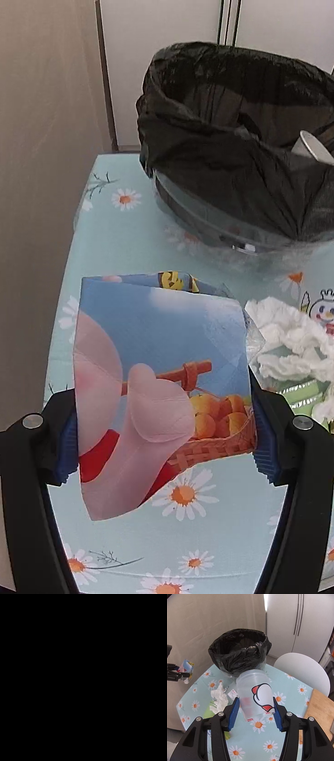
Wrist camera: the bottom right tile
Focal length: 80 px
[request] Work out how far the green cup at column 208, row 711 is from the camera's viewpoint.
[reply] 27.4 centimetres.
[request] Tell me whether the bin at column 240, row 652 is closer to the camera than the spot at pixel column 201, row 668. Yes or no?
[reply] Yes.
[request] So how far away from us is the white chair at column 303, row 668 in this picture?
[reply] 37.5 centimetres.
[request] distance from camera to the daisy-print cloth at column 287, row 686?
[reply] 34.0 centimetres.
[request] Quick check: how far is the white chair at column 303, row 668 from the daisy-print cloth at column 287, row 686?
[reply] 15.9 centimetres.
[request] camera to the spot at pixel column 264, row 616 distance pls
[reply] 92.9 centimetres.
